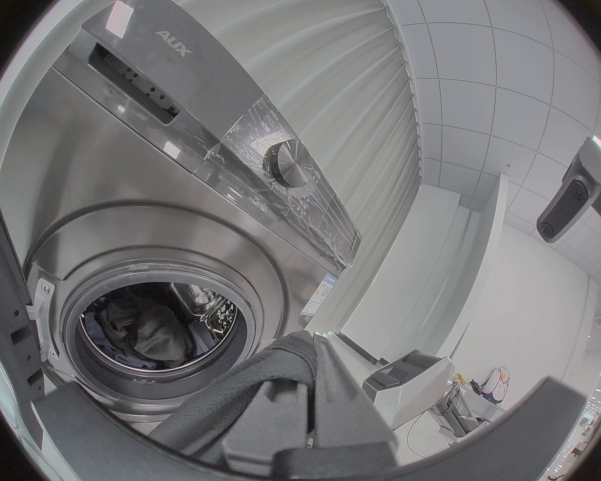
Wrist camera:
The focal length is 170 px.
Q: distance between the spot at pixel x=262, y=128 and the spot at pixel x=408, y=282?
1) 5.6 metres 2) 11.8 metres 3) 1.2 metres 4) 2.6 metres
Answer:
4
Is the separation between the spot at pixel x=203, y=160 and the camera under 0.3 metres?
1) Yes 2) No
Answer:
1
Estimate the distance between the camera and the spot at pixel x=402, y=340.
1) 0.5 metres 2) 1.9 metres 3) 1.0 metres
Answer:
2
